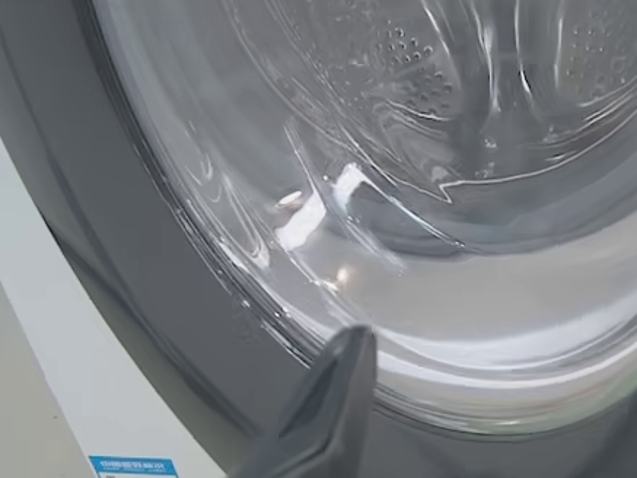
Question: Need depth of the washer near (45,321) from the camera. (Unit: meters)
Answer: Estimated at 0.515 m.

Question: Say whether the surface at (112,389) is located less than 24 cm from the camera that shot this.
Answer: No

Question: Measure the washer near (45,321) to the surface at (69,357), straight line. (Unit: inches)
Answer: Close to 1.2 in.

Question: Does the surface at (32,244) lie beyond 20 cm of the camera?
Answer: Yes

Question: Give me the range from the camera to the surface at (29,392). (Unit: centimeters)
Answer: I'd estimate 89.5 cm.

